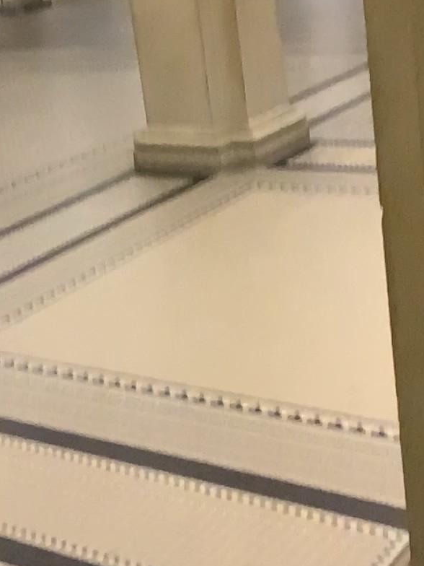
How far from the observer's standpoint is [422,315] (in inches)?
87.5

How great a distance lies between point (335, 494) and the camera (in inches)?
132

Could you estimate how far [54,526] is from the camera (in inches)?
134

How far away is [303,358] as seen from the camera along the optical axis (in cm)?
423

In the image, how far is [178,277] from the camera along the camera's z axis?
4912 mm

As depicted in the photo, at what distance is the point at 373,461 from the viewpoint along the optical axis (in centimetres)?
365

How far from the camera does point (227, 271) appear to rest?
492cm
